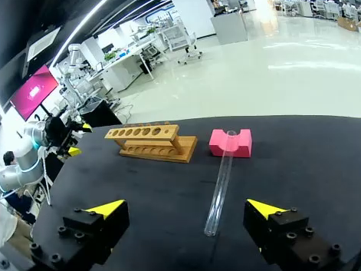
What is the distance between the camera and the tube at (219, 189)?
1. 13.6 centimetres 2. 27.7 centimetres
2. 27.7 centimetres
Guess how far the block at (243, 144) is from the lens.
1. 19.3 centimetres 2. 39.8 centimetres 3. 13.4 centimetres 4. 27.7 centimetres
4. 27.7 centimetres
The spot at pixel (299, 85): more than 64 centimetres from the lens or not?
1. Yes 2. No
1. Yes
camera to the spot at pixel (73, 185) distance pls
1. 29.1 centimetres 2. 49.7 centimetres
2. 49.7 centimetres
